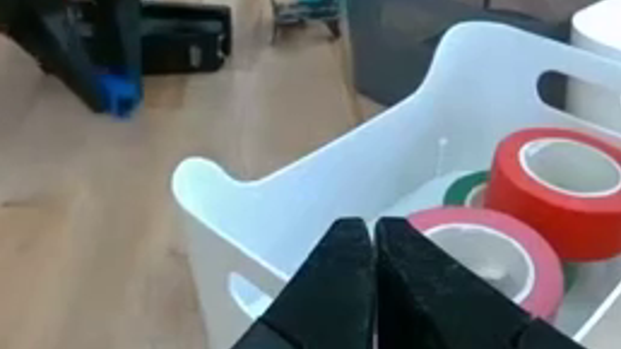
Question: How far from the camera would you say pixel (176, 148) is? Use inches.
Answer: 16.6

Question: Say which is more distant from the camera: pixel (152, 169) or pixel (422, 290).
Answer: pixel (152, 169)

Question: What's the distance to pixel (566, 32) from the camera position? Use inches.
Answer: 15.0

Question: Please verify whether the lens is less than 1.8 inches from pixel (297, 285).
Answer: No.

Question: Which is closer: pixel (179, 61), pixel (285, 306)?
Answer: pixel (285, 306)

